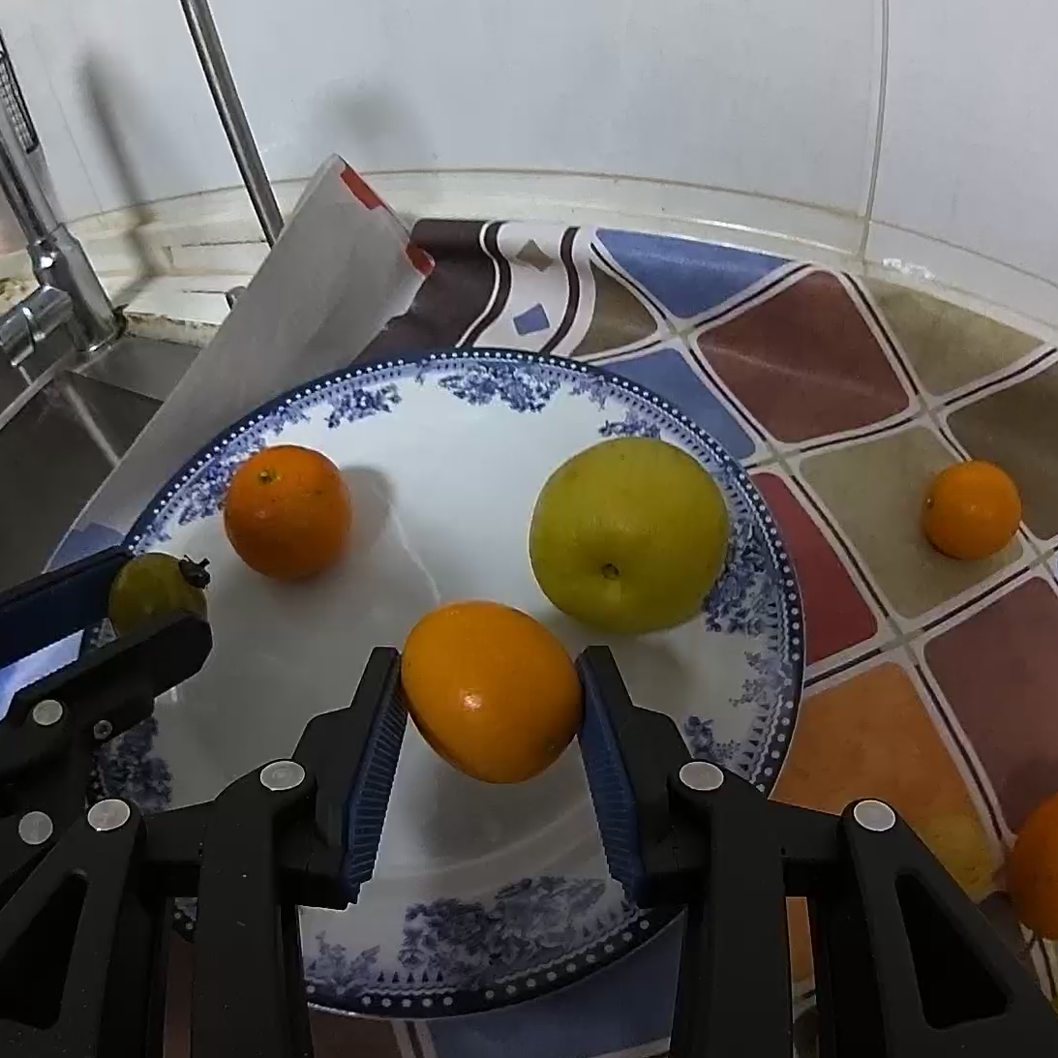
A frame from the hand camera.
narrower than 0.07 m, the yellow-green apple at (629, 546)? yes
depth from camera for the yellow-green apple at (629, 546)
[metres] Close to 0.128 m.
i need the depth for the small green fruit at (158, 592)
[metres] The small green fruit at (158, 592) sits about 0.132 m away.
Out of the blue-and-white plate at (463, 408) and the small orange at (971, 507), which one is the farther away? My answer is the blue-and-white plate.
